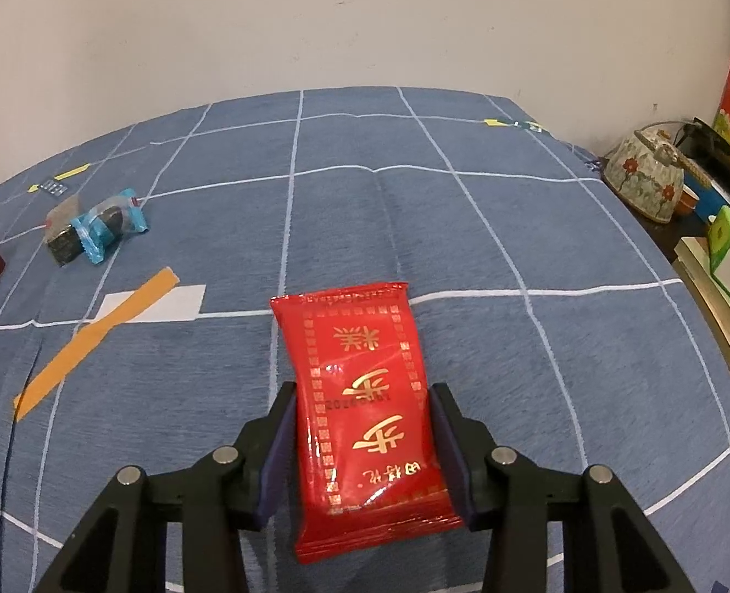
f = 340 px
the spot at 355,155 vs the spot at 434,68, which is further away
spot at 434,68
Depth-wise, which is further back, the spot at 471,367 or the spot at 93,295?
spot at 93,295
Estimate depth: the spot at 515,285. Give it in cm. Leave out the unit.
16.8
